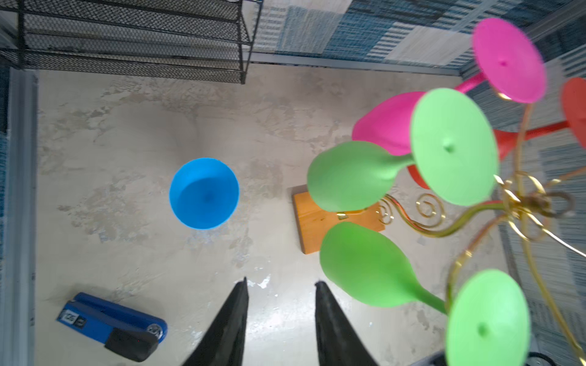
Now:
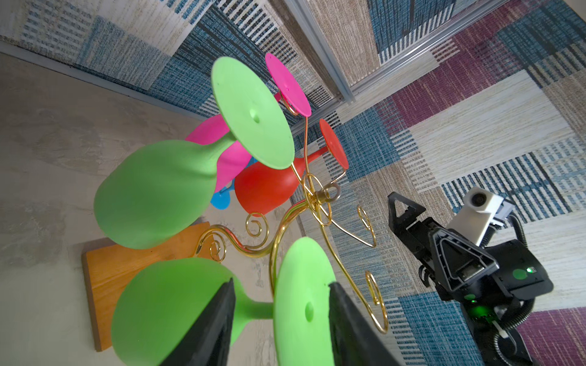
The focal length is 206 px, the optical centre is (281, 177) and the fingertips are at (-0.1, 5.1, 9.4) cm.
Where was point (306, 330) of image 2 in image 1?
[476, 342]
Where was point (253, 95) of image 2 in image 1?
[451, 120]
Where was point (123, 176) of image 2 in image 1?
[324, 167]
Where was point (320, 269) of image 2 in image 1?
[504, 304]
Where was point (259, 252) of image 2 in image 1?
[430, 233]
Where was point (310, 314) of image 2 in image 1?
[484, 332]
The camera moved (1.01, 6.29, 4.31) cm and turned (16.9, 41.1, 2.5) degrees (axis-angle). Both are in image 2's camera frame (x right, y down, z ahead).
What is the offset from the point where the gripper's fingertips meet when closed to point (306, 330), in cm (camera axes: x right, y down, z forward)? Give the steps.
In image 1: (476, 342)
Lens distortion: small, but non-square pixels can throw off triangulation
Depth by eye ≈ 10.6 cm
Right of the camera ≈ 1.3 cm
Down from the camera ≈ 7.4 cm
From the fingertips = (right, down, depth) − fingertips = (1.3, 7.4, 10.6) − (-0.1, 5.1, 9.4) = (1.4, 2.3, 1.2) cm
Between the fingers? no
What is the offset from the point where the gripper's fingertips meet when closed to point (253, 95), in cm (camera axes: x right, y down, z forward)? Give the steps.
In image 1: (451, 120)
Lens distortion: small
Without the rotation = (451, 120) rotated by (-16.9, -41.1, -2.5) degrees = (272, 187)
Parallax in y = 187 − 95 = 92 px
Pixels from centre = 187 − 177 = 10 px
Depth = (focal length × move down − pixels from centre × move ahead) / parallax = (206 × 6.29 − 10 × 4.31) / 92 = (1295.74 − 43.1) / 92 = 1252.64 / 92 = 13.6 cm
Right of the camera ≈ -1.9 cm
Down from the camera ≈ -5.1 cm
From the fingertips = (right, down, depth) − fingertips = (-1.9, -5.1, 13.6) − (-0.1, 5.1, 9.4) = (-1.8, -10.2, 4.2) cm
Between the fingers? no
